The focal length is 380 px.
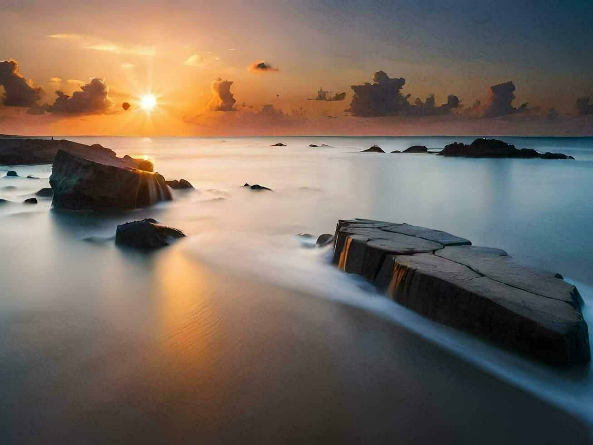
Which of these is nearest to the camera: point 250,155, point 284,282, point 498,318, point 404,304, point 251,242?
point 498,318

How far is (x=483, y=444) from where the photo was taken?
2.33 metres

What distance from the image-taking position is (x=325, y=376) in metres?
2.98

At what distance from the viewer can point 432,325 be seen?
12.2ft

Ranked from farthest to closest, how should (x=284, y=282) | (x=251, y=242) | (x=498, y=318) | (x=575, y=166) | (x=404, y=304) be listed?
(x=575, y=166)
(x=251, y=242)
(x=284, y=282)
(x=404, y=304)
(x=498, y=318)

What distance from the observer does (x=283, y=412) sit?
258cm

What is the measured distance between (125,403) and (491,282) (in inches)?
131

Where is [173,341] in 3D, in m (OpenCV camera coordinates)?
(-1.15, 1.11, 3.53)

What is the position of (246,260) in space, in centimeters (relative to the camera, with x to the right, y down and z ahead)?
(-83, 63, 636)

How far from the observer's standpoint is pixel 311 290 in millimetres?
4871

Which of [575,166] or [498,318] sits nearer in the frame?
[498,318]

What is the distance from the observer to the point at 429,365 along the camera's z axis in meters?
3.18

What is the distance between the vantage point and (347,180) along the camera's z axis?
20324 millimetres

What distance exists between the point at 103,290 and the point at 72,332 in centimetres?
118

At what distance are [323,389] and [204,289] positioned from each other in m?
2.64

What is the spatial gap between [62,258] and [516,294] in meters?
6.64

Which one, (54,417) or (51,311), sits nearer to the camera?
(54,417)

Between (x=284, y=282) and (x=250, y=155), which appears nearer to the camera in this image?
(x=284, y=282)

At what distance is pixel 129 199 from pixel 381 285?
8400 millimetres

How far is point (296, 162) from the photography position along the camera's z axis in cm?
3813

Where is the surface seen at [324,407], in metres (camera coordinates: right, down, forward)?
(0.19, 1.27, 2.62)

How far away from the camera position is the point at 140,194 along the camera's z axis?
431 inches

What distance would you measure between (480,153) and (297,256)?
4358 centimetres
